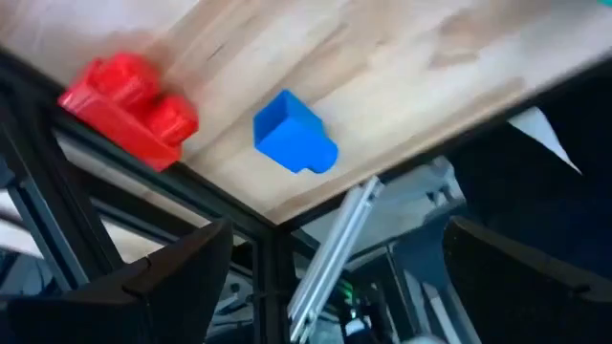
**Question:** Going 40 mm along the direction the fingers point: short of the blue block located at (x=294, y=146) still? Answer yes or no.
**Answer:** yes

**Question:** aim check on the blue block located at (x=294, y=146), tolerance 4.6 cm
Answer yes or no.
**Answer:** yes

